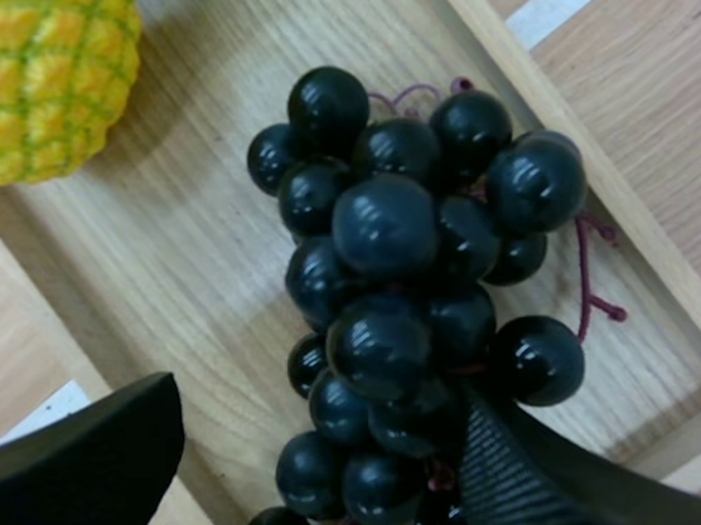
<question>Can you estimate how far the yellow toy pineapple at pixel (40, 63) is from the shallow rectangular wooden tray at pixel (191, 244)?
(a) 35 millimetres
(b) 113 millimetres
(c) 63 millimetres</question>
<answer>(c) 63 millimetres</answer>
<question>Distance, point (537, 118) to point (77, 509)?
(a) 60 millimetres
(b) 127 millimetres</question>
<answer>(b) 127 millimetres</answer>
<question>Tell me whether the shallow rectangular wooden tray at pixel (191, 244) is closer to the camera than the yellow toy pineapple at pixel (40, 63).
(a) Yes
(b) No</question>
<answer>(b) No</answer>
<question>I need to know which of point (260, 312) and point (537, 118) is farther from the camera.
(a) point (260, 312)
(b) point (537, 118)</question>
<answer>(a) point (260, 312)</answer>
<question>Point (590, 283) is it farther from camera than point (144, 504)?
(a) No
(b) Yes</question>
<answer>(b) Yes</answer>
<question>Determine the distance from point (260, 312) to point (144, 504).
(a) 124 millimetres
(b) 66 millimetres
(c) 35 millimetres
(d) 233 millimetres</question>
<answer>(b) 66 millimetres</answer>
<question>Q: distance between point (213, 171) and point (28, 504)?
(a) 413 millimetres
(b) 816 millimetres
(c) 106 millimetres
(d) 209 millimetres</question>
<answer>(c) 106 millimetres</answer>
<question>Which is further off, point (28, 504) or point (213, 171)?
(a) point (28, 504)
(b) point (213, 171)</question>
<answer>(b) point (213, 171)</answer>
